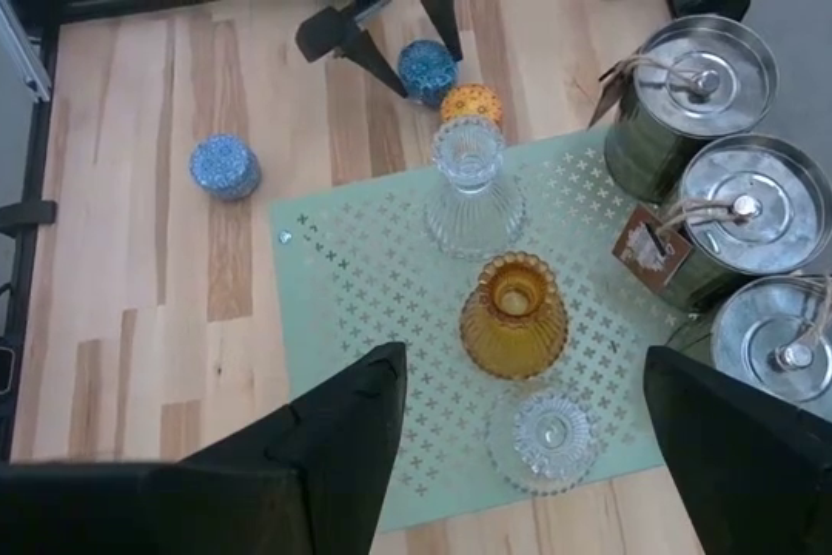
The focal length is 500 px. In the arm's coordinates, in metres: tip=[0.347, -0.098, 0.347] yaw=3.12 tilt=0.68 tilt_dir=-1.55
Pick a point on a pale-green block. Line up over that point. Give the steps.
Pale-green block: pixel (372, 293)
Where the gripper would land: (508, 414)
Offset right in the picture ≈ -0.091 m
Offset up in the picture ≈ 0.079 m
Picture right, in the arm's axes = (cos(yaw), sin(yaw)) = (cos(3.12), sin(3.12)) = (-1.000, 0.022)
Picture up, in the arm's axes = (-sin(yaw), cos(yaw)) = (-0.022, -1.000)
Move = offset right × picture right + offset up × picture up = -0.091 × (-1.000, 0.022) + 0.079 × (-0.022, -1.000) = (0.089, -0.081) m
New position = tip + move = (0.347, -0.098) + (0.089, -0.081) = (0.436, -0.179) m
Length of the move = √(0.089² + (-0.081)²) = 0.120 m
Already lined up (within 0.02 m)? 0.120 ≥ 0.02, so no
